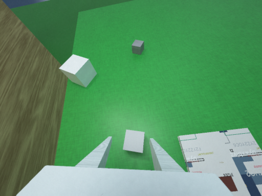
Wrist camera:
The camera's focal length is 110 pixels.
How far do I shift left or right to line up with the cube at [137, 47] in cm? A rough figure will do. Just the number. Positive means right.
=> 2
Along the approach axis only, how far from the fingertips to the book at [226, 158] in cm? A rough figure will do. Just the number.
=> 3
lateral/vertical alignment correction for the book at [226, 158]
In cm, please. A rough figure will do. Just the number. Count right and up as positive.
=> (18, -6)
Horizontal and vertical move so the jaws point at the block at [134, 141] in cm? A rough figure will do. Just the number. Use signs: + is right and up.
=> (1, -3)
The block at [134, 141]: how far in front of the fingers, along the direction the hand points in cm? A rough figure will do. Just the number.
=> 4
